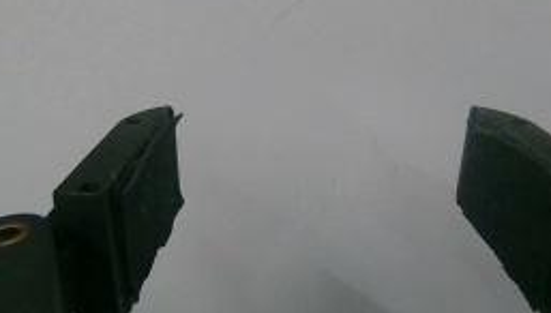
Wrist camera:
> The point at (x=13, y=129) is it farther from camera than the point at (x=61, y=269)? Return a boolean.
True
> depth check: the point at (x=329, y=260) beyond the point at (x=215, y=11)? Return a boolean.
False
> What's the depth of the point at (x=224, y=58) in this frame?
Depth: 20.2 cm.
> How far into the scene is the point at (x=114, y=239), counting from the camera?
Somewhere near 7.1 cm.
